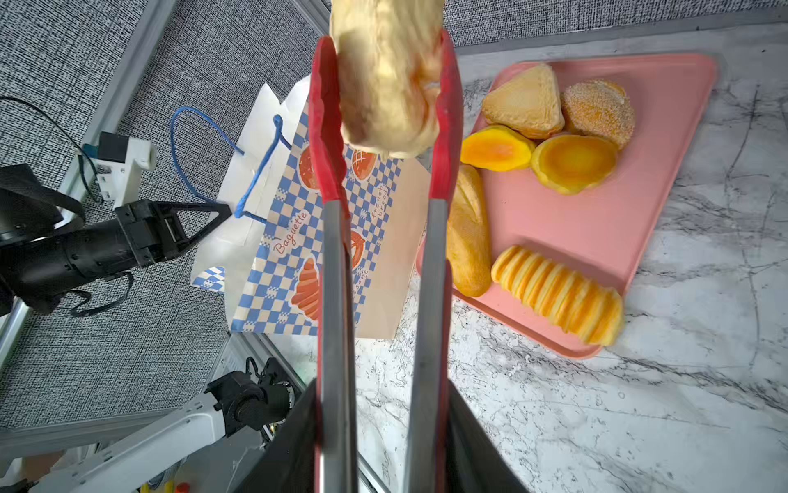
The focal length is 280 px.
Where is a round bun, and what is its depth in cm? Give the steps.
Pixel: (595, 101)
Edges: (589, 135), (609, 81)
Apparent size = √((609 − 589)² + (135 − 81)²) = 58 px
Physical size ≈ 6.9 cm
Depth = focal length × physical size ÷ apparent size = 280 × 6.9 ÷ 58 = 33.3 cm
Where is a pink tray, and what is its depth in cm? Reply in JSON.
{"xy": [589, 230], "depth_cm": 35.3}
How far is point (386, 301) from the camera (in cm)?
44.6
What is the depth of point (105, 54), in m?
0.486
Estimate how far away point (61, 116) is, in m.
0.470
